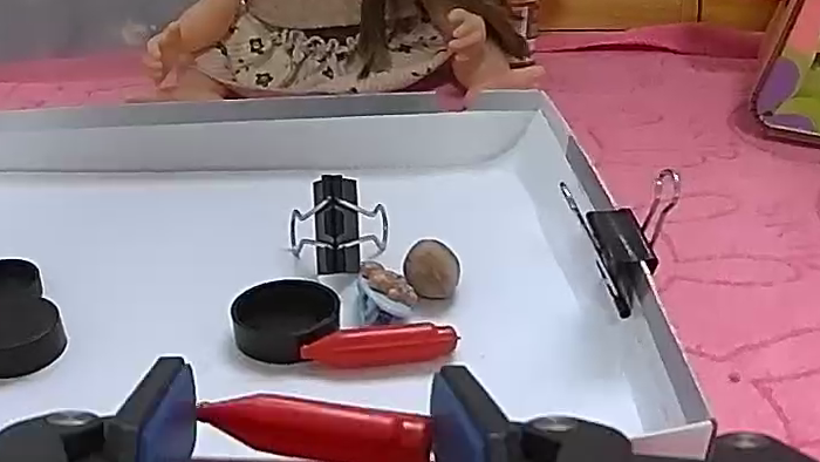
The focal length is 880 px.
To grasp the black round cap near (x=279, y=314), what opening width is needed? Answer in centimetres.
It measures about 3.4 centimetres.
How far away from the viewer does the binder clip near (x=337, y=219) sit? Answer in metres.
I'd say 0.298 metres.
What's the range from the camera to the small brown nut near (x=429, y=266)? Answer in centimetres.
I'd say 28.3 centimetres.
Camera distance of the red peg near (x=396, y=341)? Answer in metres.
Around 0.252 metres.
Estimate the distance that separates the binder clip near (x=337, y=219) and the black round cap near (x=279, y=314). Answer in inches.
1.7 inches
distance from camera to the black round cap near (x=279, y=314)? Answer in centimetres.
27.1 centimetres or so.
